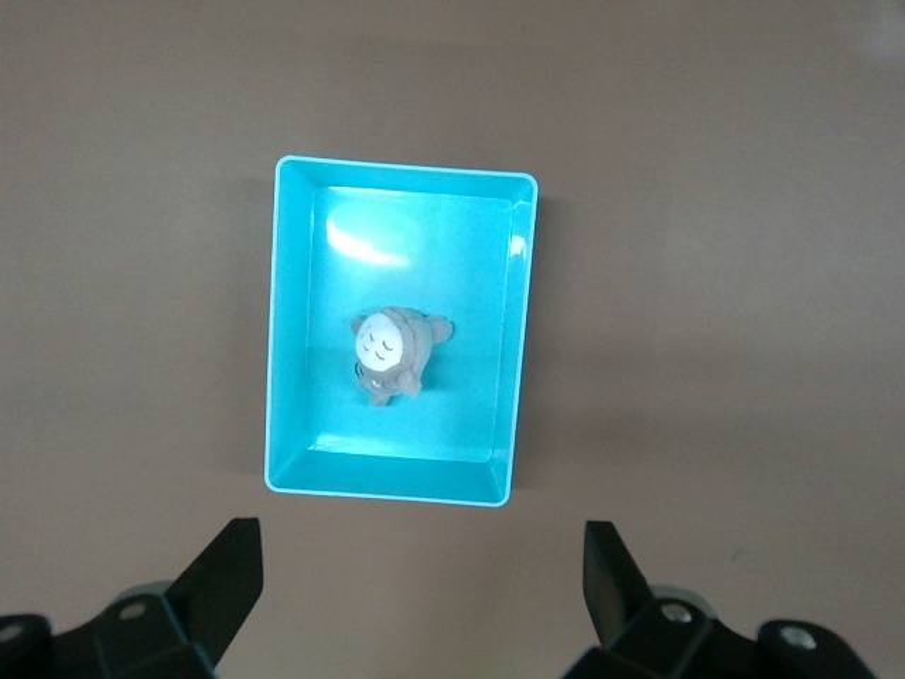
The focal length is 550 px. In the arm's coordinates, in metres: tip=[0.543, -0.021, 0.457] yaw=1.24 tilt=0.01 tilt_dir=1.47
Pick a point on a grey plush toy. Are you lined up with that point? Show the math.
Grey plush toy: pixel (398, 338)
Going straight down, the gripper lands at: (442, 365)
Offset right in the picture: about -0.042 m
Offset up in the picture: about 0.039 m
Picture right, in the arm's axes = (cos(yaw), sin(yaw)) = (cos(1.24), sin(1.24)) = (0.325, 0.946)
Picture up, in the arm's axes = (-sin(yaw), cos(yaw)) = (-0.946, 0.325)
Move = offset right * picture right + offset up * picture up = -0.042 * (0.325, 0.946) + 0.039 * (-0.946, 0.325) = (-0.051, -0.027) m
New position = tip + move = (0.543, -0.021) + (-0.051, -0.027) = (0.492, -0.048) m
Distance to move = sqrt((-0.051)^2 + (-0.027)^2) = 0.058 m
Lined up (within 0.02 m)? 0.058 >= 0.02, so no
